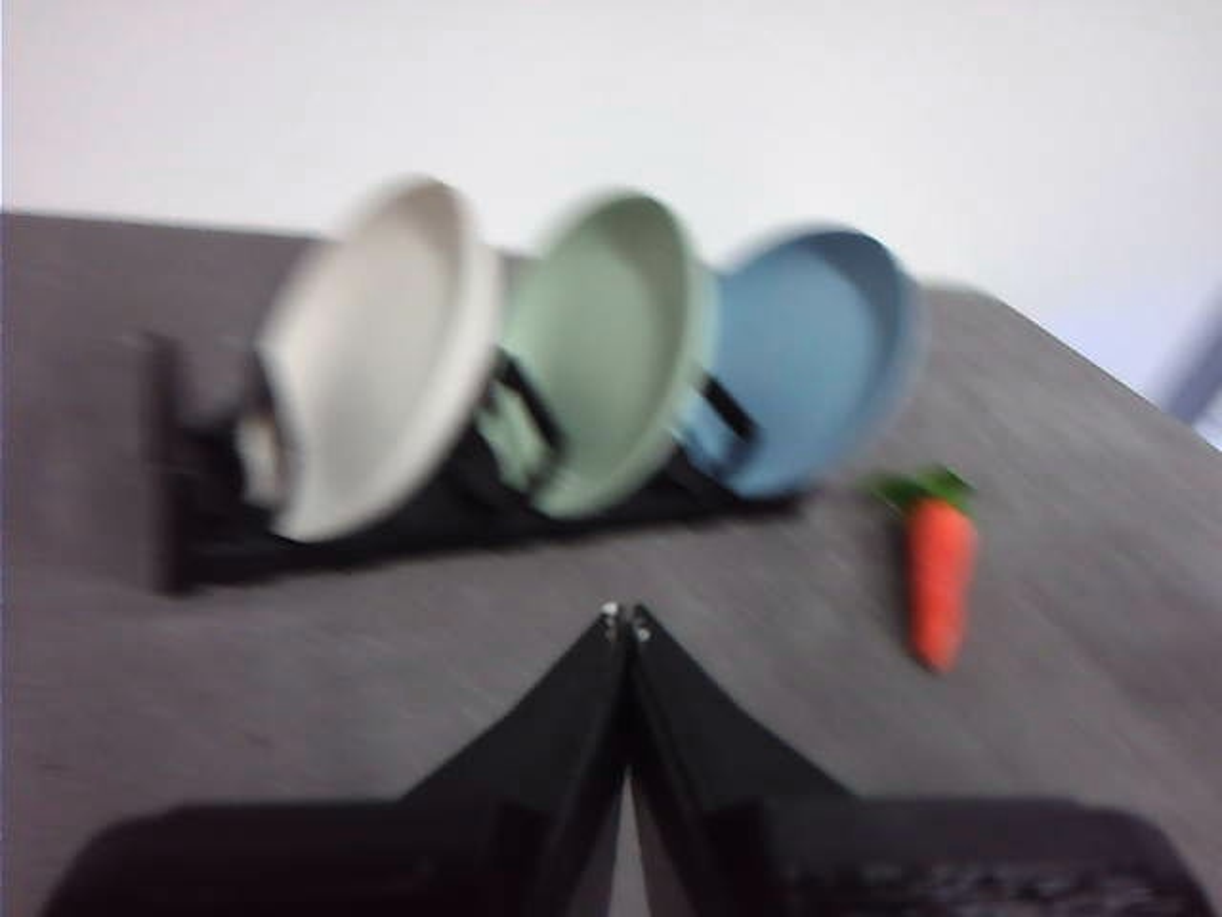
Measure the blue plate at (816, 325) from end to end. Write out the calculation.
Actual span ≈ 19.3 cm
Edge pixels: (773, 496), (841, 231)
Span in pixels = sqrt((841 - 773)^2 + (496 - 231)^2) = 274 px
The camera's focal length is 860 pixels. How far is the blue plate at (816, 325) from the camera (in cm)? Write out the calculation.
Depth = focal length * actual span / span in pixels = 860 * 19.3 / 274 = 60.6 cm
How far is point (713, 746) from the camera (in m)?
0.088
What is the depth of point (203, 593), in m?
0.430
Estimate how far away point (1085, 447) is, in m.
0.849
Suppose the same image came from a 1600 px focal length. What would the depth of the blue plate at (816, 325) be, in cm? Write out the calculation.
Depth = focal length * actual span / span in pixels = 1600 * 19.3 / 274 = 112.7 cm
